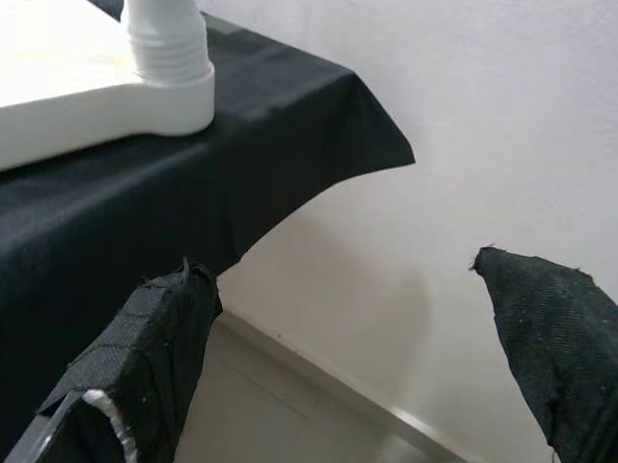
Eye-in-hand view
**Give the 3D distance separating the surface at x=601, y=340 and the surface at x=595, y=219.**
about 0.445 m

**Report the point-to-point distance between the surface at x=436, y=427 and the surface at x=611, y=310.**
about 0.851 m

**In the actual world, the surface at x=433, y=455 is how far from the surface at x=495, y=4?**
about 0.789 m

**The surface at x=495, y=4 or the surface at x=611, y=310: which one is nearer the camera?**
the surface at x=611, y=310

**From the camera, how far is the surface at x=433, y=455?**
about 0.825 m

